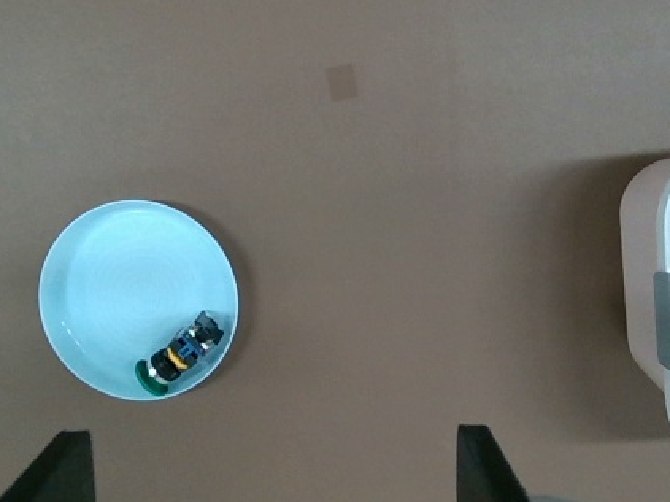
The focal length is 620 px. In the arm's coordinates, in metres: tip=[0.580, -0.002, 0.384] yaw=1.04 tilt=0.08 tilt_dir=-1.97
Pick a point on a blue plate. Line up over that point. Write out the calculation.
Blue plate: at (134, 269)
Spot straight below the gripper: (340, 231)
Offset right in the image ~ -0.191 m
Offset up in the image ~ -0.033 m
Image right, in the arm's axes = (cos(yaw), sin(yaw)) = (cos(1.04), sin(1.04)) = (0.506, 0.862)
Image up, in the arm's axes = (-sin(yaw), cos(yaw)) = (-0.862, 0.506)
Move = offset right * image right + offset up * image up = -0.191 * (0.506, 0.862) + (-0.033) * (-0.862, 0.506) = (-0.068, -0.181) m
New position = tip + move = (0.580, -0.002) + (-0.068, -0.181) = (0.512, -0.183) m
Distance to move = sqrt((-0.068)**2 + (-0.181)**2) = 0.193 m
Already lined up (within 0.02 m)? 0.193 >= 0.02, so no
